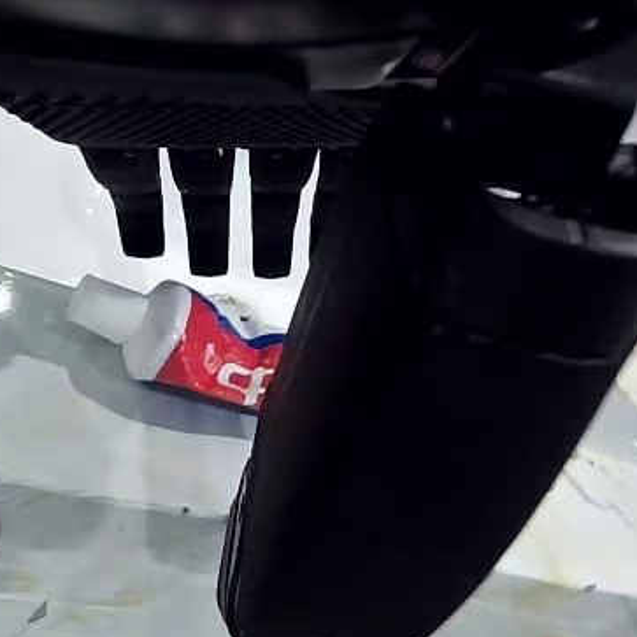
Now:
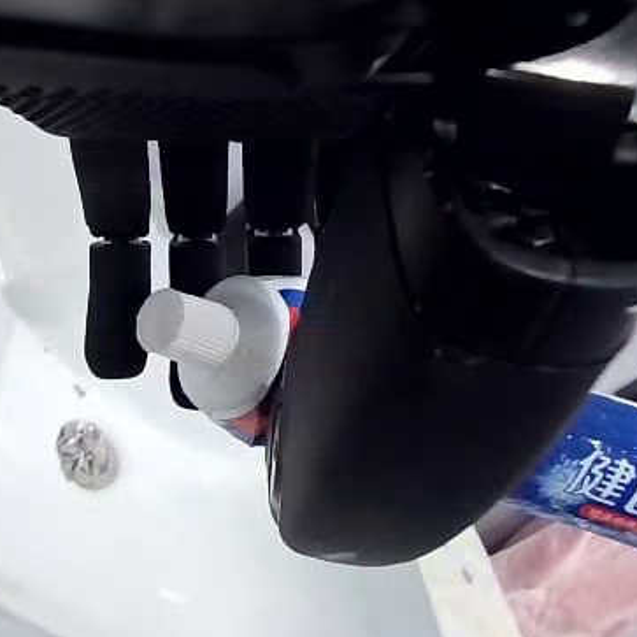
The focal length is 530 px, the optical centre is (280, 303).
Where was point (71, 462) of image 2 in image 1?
hidden
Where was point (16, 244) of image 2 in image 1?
hidden
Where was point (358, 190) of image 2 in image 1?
on the gripper
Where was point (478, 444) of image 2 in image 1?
on the gripper
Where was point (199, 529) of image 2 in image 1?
hidden
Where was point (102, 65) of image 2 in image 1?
on the gripper
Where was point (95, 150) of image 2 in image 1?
on the gripper
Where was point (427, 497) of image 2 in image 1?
on the gripper
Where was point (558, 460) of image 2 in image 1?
out of view
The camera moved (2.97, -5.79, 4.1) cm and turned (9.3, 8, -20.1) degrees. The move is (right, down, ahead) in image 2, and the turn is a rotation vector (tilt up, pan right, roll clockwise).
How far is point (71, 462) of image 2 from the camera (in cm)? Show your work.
In image 1: hidden, so can't triangulate
Depth by eye ~ 37.0 cm
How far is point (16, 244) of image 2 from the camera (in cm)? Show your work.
In image 1: hidden, so can't triangulate
Depth by eye ~ 39.7 cm
